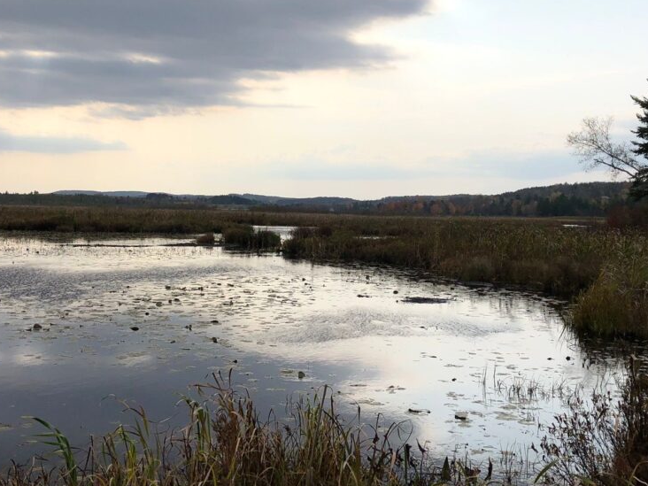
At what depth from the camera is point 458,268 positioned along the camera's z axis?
22918mm

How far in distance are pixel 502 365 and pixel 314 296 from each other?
7670 millimetres

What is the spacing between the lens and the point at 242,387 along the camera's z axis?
8.11 m

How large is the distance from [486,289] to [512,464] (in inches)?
547

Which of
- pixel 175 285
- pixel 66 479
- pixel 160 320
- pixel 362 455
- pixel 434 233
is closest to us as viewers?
pixel 66 479

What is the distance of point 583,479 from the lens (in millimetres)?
3886

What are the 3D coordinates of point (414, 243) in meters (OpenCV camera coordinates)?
(4.07, -0.02, 28.22)

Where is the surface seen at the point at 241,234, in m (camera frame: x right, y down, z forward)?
(-4.78, -0.53, 36.12)

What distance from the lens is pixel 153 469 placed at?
166 inches

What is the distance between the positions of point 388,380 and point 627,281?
759 cm

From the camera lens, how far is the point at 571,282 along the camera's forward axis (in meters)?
19.2

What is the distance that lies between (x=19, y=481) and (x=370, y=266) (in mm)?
21813

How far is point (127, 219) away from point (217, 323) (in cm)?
3766

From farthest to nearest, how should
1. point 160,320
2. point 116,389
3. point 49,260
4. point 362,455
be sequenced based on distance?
point 49,260, point 160,320, point 116,389, point 362,455

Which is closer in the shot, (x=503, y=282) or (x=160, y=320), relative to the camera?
(x=160, y=320)

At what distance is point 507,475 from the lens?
5.76 m

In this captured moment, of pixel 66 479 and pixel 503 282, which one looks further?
pixel 503 282

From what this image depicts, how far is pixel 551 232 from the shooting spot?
83.6ft

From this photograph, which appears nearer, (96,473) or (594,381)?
(96,473)

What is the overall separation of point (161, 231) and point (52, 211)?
18445mm

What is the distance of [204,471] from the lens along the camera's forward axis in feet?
14.6

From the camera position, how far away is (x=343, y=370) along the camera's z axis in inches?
380

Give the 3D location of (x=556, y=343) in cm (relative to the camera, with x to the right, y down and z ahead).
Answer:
(440, 188, 1201)
